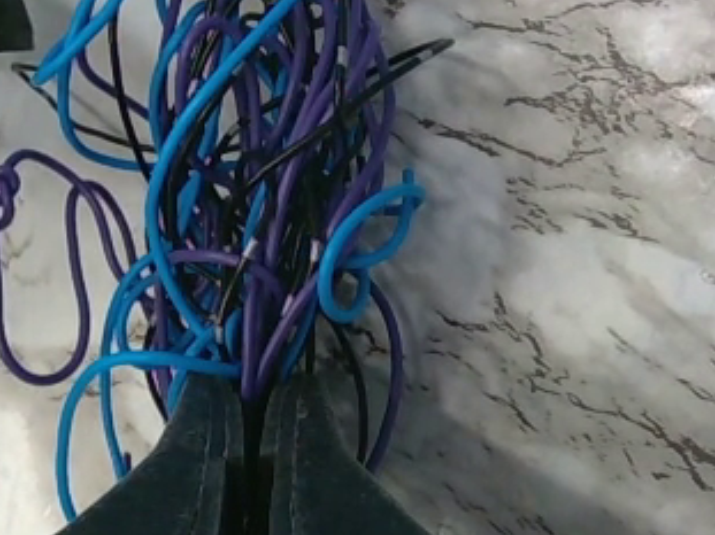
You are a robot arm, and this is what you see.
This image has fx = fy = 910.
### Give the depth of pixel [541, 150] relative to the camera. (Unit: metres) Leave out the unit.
0.154

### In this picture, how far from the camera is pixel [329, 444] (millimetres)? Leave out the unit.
108

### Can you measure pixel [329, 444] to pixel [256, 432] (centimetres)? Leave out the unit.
1.8

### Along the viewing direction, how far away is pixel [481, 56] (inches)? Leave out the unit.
6.3

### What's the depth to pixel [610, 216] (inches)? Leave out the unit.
5.8

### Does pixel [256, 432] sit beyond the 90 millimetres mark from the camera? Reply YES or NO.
YES

